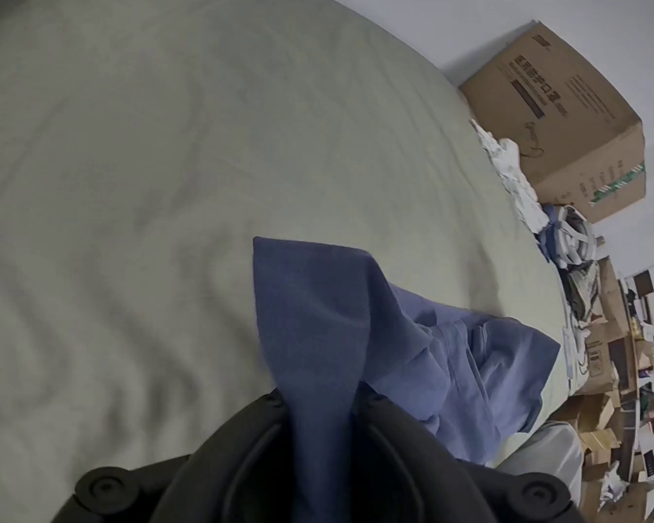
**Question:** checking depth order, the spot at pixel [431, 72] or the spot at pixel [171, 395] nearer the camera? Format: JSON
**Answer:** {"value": "spot at pixel [171, 395]"}

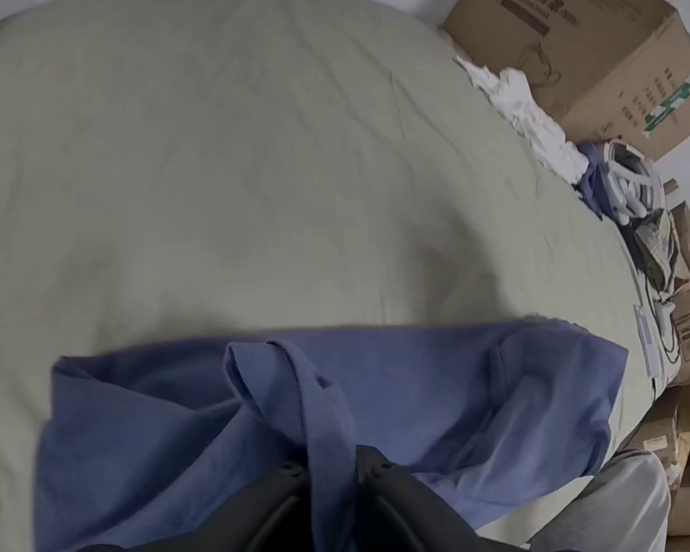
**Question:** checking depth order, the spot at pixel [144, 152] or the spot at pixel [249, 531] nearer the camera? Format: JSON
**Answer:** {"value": "spot at pixel [249, 531]"}

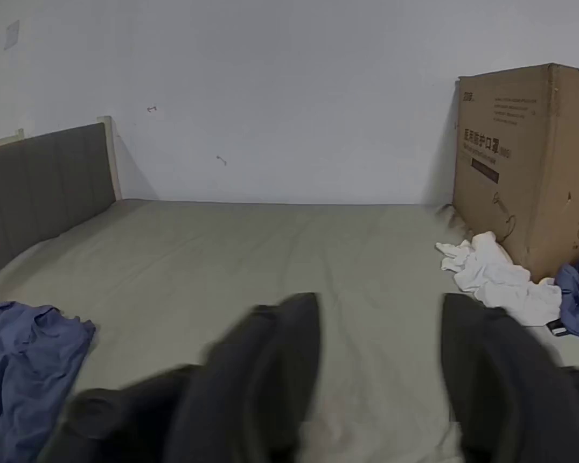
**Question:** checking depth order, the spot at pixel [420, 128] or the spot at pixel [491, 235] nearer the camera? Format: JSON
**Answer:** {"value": "spot at pixel [491, 235]"}

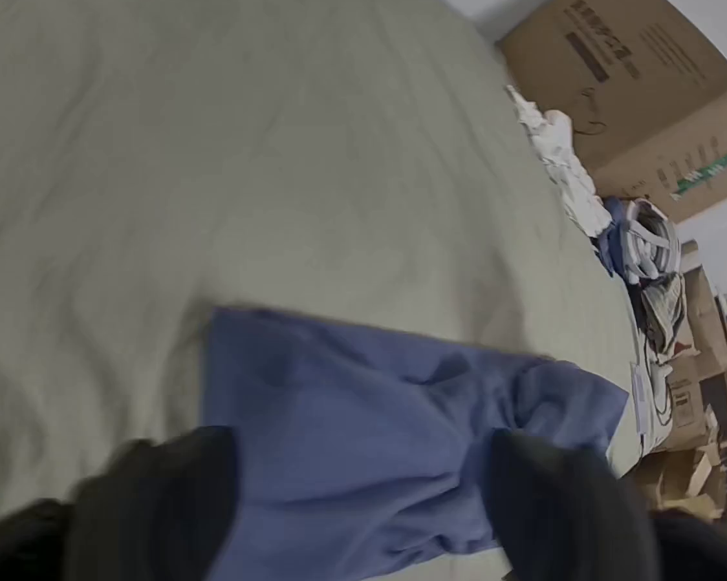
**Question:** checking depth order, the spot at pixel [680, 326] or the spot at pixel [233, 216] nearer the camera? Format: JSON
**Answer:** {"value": "spot at pixel [233, 216]"}

